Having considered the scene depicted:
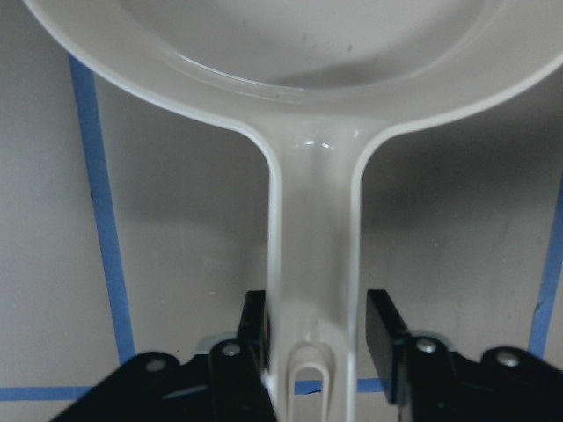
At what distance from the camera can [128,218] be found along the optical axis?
0.690 feet

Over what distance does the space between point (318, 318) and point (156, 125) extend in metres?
0.118

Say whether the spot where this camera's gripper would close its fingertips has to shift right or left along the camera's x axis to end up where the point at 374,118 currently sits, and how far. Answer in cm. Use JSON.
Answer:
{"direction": "right", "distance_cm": 1.8}

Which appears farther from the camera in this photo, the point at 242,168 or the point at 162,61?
the point at 242,168

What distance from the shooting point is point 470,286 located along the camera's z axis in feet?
0.744

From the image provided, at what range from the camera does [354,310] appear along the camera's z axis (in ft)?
0.499

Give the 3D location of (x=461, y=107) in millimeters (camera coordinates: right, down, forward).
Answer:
(56, -33, 134)

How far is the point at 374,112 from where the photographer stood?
0.496 ft

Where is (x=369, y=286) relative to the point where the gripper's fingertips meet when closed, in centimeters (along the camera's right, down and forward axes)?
(3.2, 0.3, 6.6)

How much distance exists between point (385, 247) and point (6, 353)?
221 millimetres

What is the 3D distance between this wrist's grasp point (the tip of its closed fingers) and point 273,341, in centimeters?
2.3

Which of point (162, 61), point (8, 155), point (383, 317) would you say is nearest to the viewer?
point (383, 317)

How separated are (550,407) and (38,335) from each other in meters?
0.244

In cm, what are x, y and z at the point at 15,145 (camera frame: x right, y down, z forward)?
(-13.2, -3.1, 19.8)

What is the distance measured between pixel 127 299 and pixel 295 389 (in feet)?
0.360

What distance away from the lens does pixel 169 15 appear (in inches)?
6.95

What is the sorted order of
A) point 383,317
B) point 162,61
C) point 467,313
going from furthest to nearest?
1. point 467,313
2. point 162,61
3. point 383,317

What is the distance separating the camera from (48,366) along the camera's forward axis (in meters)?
0.236

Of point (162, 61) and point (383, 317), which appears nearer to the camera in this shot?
point (383, 317)

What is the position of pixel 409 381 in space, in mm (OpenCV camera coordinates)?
(26, 37, 89)

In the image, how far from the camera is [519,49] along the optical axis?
5.89 inches

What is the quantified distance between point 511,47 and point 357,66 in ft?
0.202

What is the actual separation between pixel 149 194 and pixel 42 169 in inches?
2.07

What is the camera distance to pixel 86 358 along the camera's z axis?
23.5 cm

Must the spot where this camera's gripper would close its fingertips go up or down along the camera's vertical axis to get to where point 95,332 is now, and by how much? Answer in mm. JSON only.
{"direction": "down", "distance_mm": 30}

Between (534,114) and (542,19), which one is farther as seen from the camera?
(534,114)

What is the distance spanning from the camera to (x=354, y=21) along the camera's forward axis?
0.181 m
